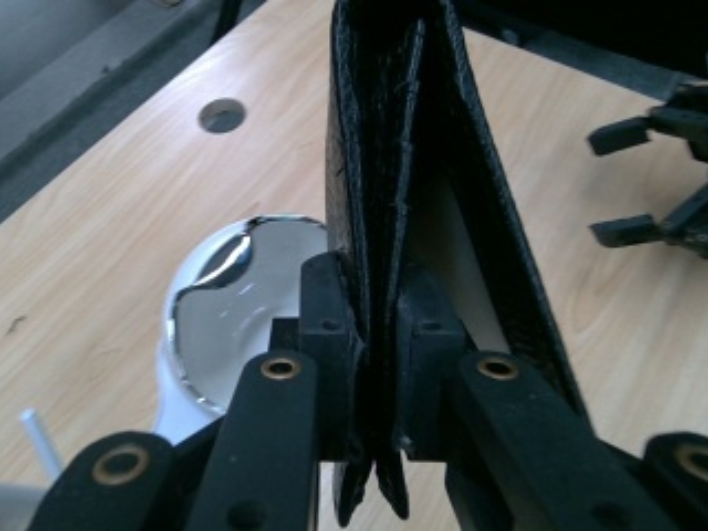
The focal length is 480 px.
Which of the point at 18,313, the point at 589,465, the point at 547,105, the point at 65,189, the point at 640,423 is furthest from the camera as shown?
the point at 547,105

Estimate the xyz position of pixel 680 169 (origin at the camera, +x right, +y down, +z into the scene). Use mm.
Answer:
(284, -84, 444)

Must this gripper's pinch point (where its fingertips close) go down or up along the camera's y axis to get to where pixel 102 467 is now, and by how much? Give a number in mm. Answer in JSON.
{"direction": "down", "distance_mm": 17}

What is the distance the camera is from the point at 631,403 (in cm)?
34.7

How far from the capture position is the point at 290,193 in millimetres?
432

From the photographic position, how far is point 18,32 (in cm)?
142.0

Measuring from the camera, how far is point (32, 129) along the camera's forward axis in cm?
123.5

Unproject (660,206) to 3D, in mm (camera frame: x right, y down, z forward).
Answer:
(256, -50, 426)

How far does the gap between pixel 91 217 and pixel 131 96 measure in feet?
3.47

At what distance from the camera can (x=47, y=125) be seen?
1244mm

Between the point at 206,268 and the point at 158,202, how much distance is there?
7.93 inches

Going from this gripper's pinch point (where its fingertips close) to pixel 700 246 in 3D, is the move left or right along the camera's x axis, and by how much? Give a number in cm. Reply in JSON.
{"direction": "right", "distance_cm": 21.8}

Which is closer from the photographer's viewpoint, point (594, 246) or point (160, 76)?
point (594, 246)

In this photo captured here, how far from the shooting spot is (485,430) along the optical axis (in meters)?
0.06

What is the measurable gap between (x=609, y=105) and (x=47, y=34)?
162.5 cm

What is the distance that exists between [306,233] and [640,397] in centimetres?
25.8

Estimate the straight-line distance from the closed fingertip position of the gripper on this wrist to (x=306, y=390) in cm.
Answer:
4.8

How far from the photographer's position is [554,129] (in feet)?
1.53

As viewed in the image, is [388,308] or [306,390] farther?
[388,308]

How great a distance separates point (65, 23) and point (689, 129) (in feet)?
5.65

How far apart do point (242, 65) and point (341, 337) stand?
50.6cm

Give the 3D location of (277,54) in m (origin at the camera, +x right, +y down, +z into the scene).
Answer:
(-0.085, -0.233, 0.522)

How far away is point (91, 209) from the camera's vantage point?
0.42 m

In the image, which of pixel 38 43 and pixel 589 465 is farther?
pixel 38 43

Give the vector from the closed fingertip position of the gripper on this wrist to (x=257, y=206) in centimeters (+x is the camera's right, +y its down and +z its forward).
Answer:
(-8.7, -6.0, 31.3)

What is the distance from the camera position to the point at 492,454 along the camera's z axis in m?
0.06

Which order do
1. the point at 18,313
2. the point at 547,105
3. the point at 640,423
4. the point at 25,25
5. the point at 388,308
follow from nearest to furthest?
the point at 388,308
the point at 640,423
the point at 18,313
the point at 547,105
the point at 25,25
